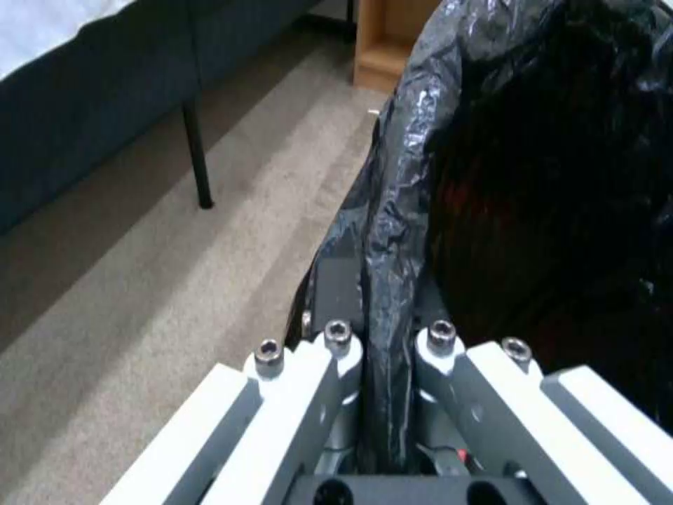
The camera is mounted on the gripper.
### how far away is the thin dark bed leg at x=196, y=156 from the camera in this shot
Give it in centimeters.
roughly 66.2 centimeters

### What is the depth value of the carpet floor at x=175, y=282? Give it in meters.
roughly 0.590 meters

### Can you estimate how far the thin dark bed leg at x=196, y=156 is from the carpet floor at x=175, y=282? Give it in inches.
roughly 7.6 inches

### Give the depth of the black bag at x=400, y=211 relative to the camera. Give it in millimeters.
roughly 111 millimeters

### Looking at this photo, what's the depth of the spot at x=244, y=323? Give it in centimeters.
roughly 55.2 centimeters

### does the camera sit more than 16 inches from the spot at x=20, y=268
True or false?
true

